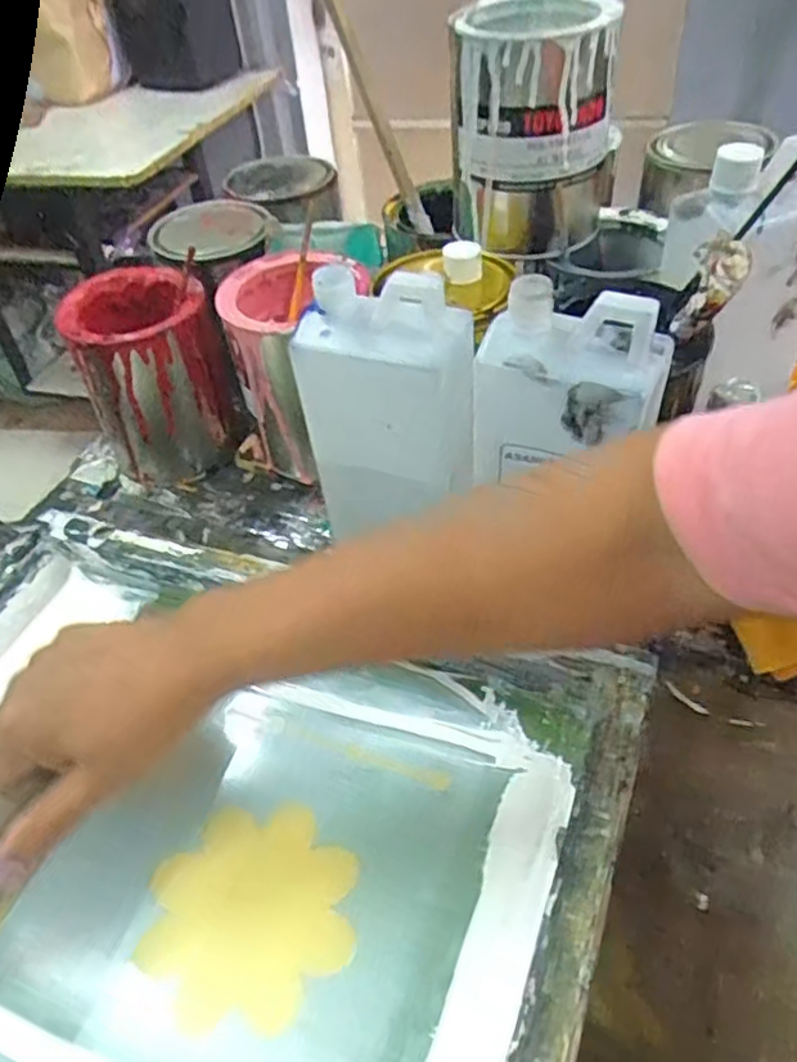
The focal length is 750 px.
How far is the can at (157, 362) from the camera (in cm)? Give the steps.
Edge pixels: (111, 268), (203, 475)
Physical size ≈ 18.5 cm
Size in pixels = √((203 - 111)² + (475 - 268)²) = 227 px
Depth = focal length × physical size / size in pixels = 750 × 18.5 / 227 = 61.1 cm
